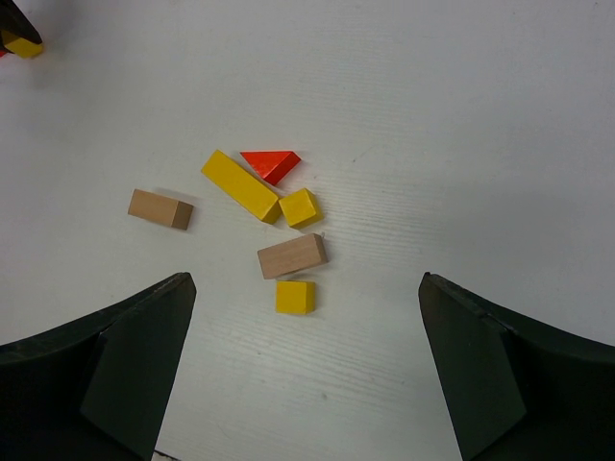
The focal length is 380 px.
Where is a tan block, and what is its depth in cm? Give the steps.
Pixel: (160, 208)
Opposite edges: (131, 201), (190, 218)
Size in the image = √((190 - 131)² + (218 - 201)²) = 61 px
True size ≈ 5.6 cm
Distance = focal length · true size / size in the image = 380 · 5.6 / 61 = 34.9 cm
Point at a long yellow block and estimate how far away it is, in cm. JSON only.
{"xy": [241, 185], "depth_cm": 31.7}
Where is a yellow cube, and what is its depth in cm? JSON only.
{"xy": [294, 296], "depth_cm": 29.4}
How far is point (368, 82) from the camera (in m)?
0.323
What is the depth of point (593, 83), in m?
0.276
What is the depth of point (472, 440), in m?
0.101
